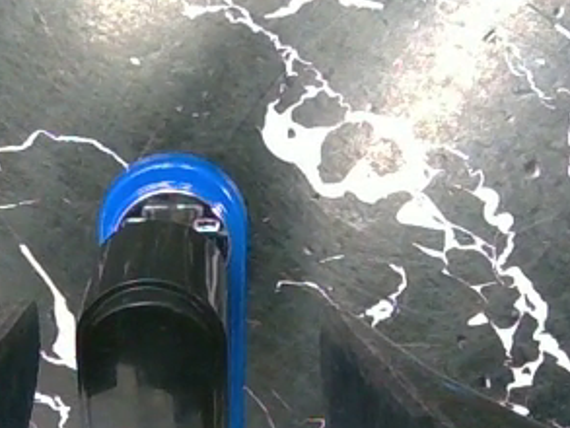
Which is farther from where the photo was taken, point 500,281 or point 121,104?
point 500,281

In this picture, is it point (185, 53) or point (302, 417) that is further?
point (302, 417)

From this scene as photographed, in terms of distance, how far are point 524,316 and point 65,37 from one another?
0.137m

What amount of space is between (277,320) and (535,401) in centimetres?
7.4

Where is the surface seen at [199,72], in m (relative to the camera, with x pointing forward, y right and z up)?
(0.184, -0.021, 0.034)

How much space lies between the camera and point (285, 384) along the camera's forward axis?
0.675ft

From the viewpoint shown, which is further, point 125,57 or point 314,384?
point 314,384

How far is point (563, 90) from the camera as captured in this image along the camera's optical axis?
0.193 m

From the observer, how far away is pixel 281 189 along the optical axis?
7.59 inches

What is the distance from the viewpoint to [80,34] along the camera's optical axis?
0.587ft

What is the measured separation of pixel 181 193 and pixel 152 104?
1.36 inches

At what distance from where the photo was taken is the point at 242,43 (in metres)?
0.183

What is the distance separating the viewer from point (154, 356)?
12.8 cm

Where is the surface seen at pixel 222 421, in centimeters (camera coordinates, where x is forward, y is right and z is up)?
(13.6, -1.1, -3.7)

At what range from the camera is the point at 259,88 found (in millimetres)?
186

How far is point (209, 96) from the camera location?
0.609 feet

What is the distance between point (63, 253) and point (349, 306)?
7.6 cm

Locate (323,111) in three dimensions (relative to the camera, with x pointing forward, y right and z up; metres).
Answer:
(0.189, 0.009, 0.025)

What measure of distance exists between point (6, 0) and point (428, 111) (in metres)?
0.105

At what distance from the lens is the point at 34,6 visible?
176 mm

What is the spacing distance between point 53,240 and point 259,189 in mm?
54
